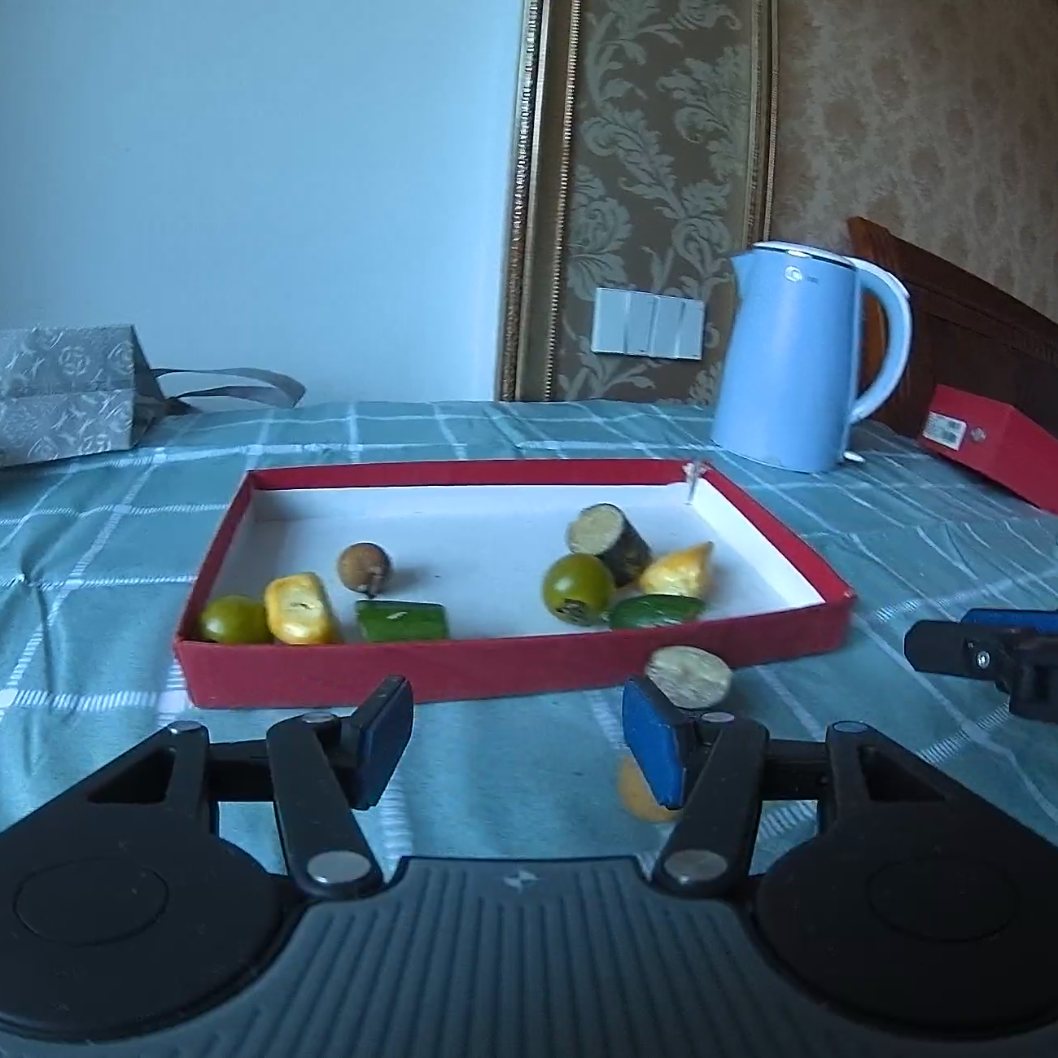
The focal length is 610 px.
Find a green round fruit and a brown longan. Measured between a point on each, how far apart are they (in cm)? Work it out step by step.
Green round fruit: pixel (575, 588), depth ~ 28.0 cm
Brown longan: pixel (365, 566), depth ~ 28.7 cm
Offset across the image ~ 10.0 cm
Depth offset = 28.7 - 28.0 = 0.7 cm
Total distance = sqrt(offset across the image**2 + depth offset**2) = sqrt(10.0**2 + 0.7**2) = 10.0 cm
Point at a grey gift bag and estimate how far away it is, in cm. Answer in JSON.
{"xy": [30, 395], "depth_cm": 41.4}
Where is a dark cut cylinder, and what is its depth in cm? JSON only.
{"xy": [608, 542], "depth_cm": 30.2}
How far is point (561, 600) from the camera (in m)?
0.281
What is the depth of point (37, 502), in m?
0.367
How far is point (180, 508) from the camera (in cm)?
38.3
